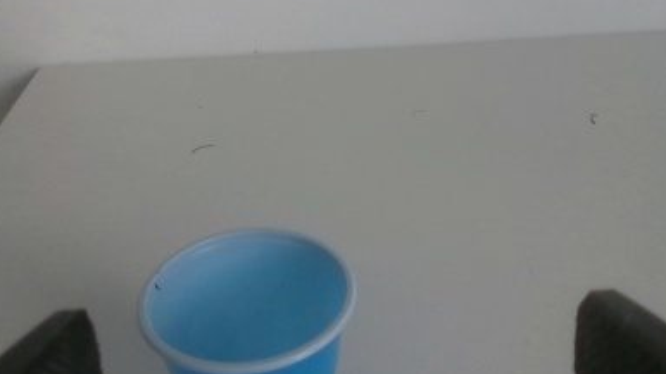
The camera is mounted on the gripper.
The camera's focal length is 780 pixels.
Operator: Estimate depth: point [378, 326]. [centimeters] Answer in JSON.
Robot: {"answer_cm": 35.7}
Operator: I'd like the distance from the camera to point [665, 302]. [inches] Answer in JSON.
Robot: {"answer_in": 14.3}
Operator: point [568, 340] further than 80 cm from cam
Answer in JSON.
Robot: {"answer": false}
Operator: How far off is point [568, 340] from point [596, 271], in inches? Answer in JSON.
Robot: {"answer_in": 2.1}
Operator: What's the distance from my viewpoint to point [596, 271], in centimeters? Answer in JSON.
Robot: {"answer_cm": 38.5}
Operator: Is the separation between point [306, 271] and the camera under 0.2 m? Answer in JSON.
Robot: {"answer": false}
